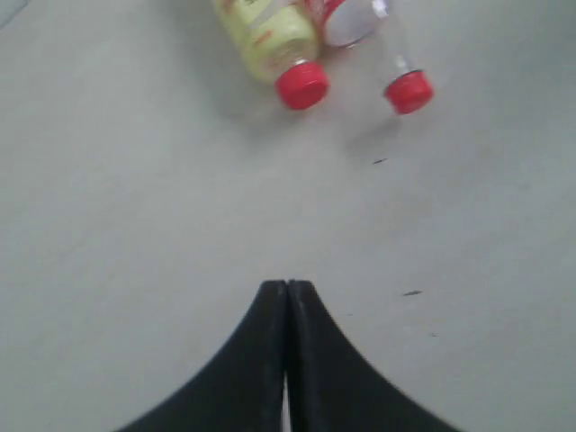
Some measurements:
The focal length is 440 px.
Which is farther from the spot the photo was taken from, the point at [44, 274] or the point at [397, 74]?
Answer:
The point at [44, 274].
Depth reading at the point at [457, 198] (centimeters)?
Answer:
33.3 cm.
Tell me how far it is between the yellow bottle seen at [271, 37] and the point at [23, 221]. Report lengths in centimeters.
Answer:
33.7 cm.
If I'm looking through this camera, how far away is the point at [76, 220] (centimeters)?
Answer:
45.2 cm.
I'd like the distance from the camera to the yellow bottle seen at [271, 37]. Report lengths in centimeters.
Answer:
33.5 cm.
